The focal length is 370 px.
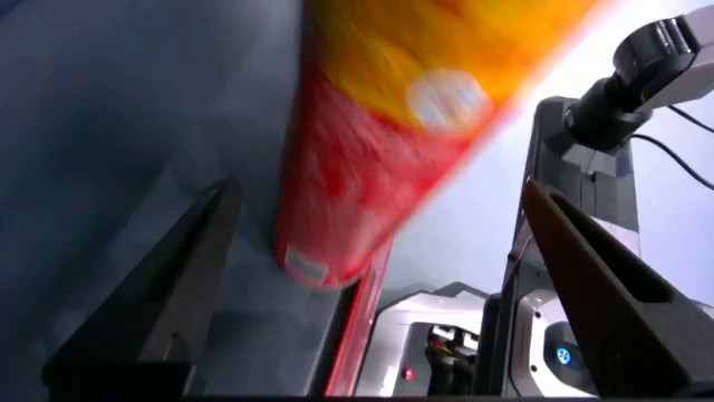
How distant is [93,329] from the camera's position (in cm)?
7.0

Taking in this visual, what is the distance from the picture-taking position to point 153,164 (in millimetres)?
239

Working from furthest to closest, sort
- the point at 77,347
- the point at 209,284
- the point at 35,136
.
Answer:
the point at 35,136
the point at 209,284
the point at 77,347

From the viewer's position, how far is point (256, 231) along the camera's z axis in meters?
0.23

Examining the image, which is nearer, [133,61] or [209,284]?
[209,284]

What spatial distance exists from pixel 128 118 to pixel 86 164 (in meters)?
0.04

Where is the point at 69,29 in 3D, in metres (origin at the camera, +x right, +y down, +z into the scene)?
(-0.211, -0.132, 0.271)

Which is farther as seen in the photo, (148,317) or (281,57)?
(281,57)

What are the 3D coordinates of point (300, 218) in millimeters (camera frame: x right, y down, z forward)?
(-25, 5, 171)

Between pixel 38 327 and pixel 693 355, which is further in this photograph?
pixel 38 327

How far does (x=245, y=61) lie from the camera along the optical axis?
293 millimetres

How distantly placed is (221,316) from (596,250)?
187mm

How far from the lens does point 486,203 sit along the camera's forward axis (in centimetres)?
132.8

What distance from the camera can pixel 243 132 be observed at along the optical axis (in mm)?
264

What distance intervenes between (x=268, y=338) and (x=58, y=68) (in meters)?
0.24

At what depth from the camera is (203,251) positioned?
9.3 centimetres

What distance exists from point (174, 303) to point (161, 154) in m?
0.20

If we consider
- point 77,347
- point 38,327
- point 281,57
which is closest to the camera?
point 77,347

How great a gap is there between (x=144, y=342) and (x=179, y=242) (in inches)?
1.12

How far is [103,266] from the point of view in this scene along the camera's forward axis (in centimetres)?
20.8

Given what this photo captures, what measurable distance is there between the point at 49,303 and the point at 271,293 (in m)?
0.12

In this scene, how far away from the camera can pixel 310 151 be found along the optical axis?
13.4 cm

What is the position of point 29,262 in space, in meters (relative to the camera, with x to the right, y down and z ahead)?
(-0.178, 0.030, 0.201)
